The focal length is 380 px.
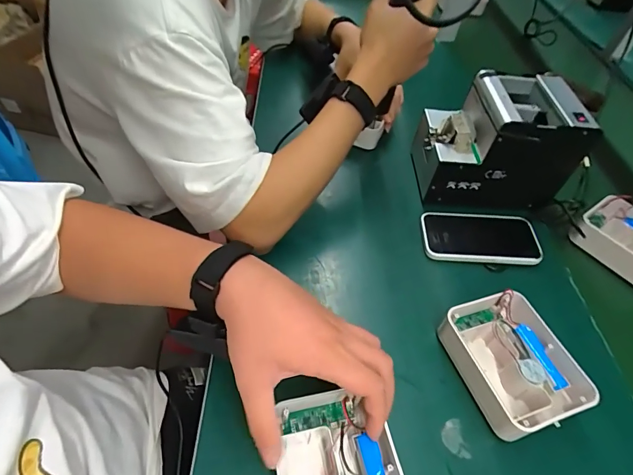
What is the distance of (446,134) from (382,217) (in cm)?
14.1

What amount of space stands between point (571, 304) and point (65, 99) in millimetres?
709

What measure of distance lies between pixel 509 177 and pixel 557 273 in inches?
5.45

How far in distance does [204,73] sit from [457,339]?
37.4cm

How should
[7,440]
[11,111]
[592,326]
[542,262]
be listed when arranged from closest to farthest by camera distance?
[7,440], [592,326], [542,262], [11,111]

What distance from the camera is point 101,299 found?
377 mm

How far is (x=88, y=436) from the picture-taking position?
0.377 metres

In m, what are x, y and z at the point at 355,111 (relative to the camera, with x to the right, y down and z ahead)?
(0.047, -0.151, 0.454)

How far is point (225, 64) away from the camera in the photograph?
0.408m

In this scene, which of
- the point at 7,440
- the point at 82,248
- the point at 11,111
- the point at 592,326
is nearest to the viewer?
the point at 7,440

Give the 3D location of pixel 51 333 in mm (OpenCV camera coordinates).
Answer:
(-918, 331, 1316)

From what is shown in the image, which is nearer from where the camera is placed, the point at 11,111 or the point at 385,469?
the point at 385,469

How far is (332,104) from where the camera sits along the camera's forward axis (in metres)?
0.451

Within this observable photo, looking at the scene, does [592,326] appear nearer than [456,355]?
No

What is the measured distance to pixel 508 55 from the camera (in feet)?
3.505

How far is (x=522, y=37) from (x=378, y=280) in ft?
3.127

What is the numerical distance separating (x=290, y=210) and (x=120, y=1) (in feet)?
0.868

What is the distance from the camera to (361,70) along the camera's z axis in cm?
45.5

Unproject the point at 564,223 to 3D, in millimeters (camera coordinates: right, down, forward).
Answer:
(351, -20, 537)

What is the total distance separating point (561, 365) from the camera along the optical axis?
0.379 meters

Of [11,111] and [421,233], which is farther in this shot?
[11,111]

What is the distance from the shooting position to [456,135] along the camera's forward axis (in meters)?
0.510

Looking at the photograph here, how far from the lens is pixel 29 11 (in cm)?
194.2
